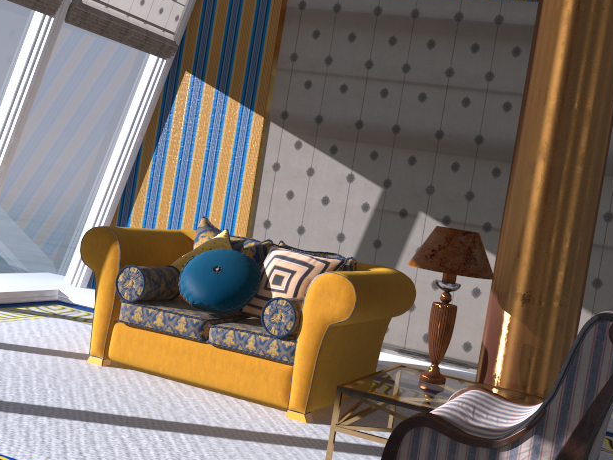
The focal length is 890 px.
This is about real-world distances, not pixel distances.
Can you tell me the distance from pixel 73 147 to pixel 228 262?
27.5 m

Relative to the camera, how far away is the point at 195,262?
17.1ft

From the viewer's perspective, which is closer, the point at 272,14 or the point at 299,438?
the point at 299,438

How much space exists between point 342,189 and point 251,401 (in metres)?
2.45

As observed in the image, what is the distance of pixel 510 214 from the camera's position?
4740 millimetres

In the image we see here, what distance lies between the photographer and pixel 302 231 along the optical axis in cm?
714

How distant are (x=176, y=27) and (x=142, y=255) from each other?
279 cm

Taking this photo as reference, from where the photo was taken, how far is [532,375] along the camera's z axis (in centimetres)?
461

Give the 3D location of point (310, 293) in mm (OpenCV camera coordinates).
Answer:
(23, 338, 4730)

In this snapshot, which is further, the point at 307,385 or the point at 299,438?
the point at 307,385

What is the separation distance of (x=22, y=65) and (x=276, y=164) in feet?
6.83

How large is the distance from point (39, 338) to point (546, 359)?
323 cm

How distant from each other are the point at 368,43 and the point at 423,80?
555 millimetres

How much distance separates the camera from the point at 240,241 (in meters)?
5.62

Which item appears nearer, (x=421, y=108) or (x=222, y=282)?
(x=222, y=282)

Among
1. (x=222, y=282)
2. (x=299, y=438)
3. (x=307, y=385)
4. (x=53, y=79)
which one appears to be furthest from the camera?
(x=53, y=79)

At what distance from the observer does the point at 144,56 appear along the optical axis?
107ft

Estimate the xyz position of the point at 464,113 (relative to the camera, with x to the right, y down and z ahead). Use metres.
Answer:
(1.19, -0.88, 6.63)

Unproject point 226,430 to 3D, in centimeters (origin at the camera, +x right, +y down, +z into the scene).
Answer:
(-39, 98, 435)

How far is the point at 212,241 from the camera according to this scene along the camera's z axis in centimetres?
548

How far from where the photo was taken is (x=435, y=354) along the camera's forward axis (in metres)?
4.45

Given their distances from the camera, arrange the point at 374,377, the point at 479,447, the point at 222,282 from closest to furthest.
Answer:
the point at 479,447 < the point at 222,282 < the point at 374,377

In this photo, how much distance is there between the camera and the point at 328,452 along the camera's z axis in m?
4.03
